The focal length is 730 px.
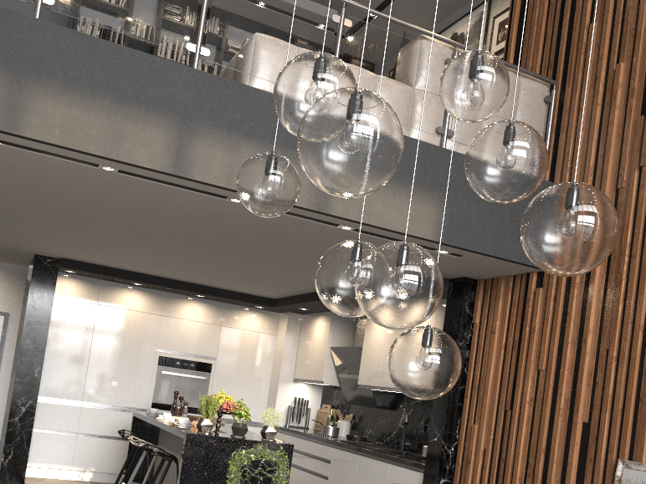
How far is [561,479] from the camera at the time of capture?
4461 mm

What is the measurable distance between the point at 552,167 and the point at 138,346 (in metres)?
5.21

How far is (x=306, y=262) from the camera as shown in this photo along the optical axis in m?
6.09

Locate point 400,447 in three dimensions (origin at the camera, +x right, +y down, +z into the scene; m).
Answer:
(0.75, 1.97, 6.84)

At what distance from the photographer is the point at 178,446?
6692 mm

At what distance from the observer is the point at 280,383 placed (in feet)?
28.9

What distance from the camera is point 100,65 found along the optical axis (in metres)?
3.97

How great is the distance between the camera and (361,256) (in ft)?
7.14

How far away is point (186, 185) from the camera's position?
4.25m

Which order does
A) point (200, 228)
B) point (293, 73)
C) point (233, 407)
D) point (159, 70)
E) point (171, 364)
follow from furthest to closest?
point (171, 364)
point (233, 407)
point (200, 228)
point (159, 70)
point (293, 73)

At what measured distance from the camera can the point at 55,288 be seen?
8.18m

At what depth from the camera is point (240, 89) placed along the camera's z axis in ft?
14.1

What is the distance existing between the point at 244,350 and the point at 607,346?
538cm

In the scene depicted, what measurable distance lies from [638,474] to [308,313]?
5377 mm

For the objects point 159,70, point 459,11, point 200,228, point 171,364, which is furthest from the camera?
point 171,364

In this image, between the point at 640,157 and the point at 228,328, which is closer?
the point at 640,157

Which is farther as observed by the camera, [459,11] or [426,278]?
[459,11]

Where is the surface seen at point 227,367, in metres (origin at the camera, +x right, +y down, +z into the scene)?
(-1.18, 1.53, 8.87)

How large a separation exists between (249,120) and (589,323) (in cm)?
239

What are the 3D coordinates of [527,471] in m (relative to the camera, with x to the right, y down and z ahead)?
(1.37, 1.53, 4.74)

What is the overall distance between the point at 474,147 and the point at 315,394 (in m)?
7.17

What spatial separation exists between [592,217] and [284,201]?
2.74 feet

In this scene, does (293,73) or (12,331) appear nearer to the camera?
(293,73)
